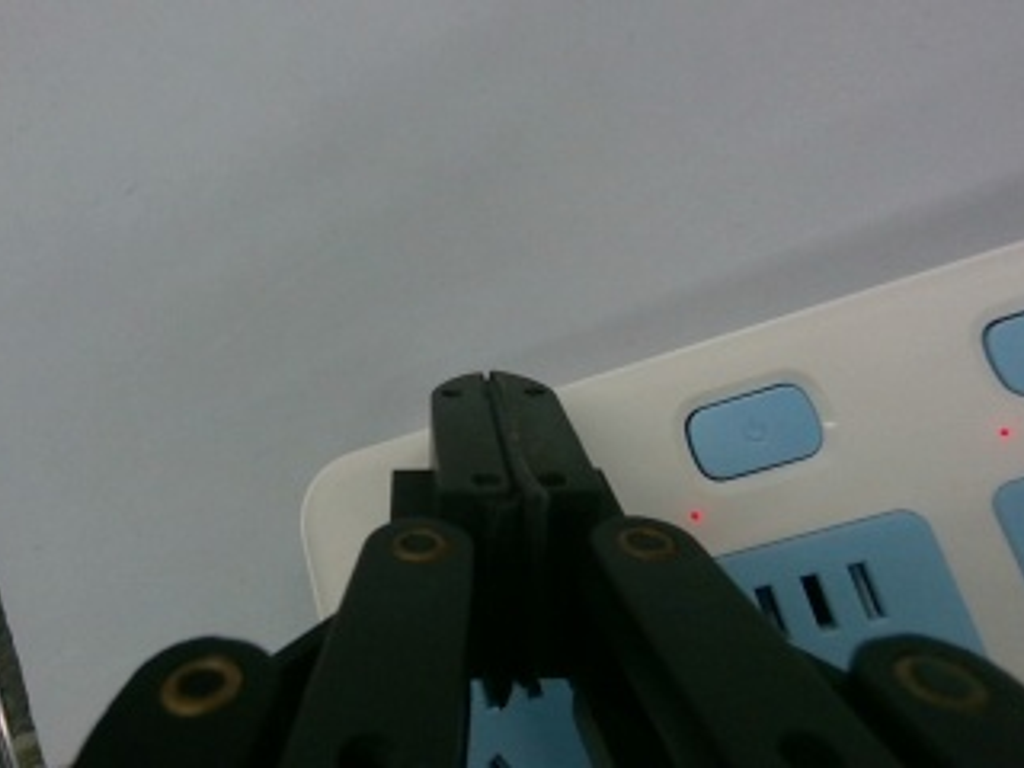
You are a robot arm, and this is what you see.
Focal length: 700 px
Quick question, how long is the blue button?
0.018 m

How far is it from the power strip at column 875, row 529 over to the blue button at column 753, row 430?
0.021 m

How wide is the blue button from the gripper's point of view?
0.011 m

the depth at the blue button?
(A) 0.189 m (B) 0.103 m
B

